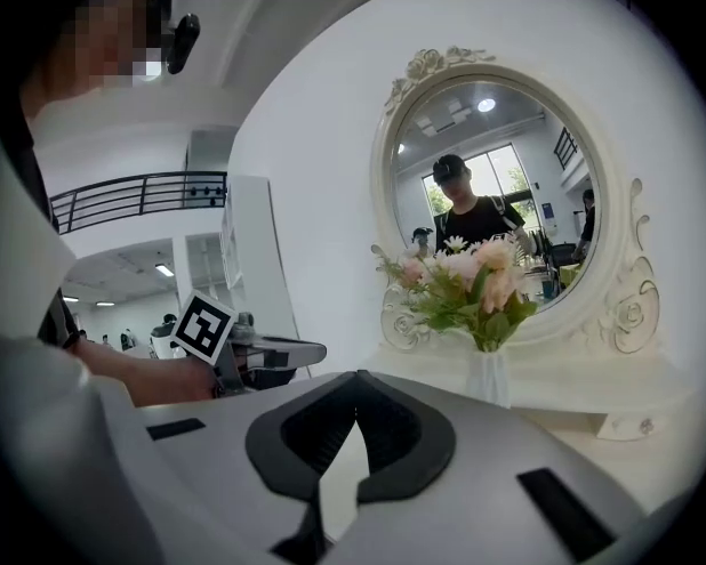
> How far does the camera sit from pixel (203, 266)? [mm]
2816 millimeters from the camera.
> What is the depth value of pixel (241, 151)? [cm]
Close to 156.4 centimeters.
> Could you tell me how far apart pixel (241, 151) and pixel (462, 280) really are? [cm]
roughly 254.2 centimeters
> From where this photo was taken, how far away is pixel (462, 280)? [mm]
Estimated at 168 millimeters.
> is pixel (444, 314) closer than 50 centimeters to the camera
Yes.
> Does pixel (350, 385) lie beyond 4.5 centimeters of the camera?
Yes.
